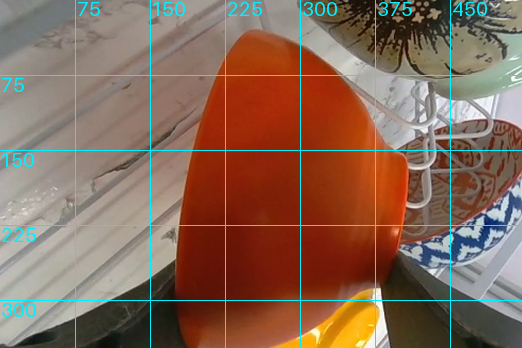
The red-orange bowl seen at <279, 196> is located 2 in from the end effector's fingertips.
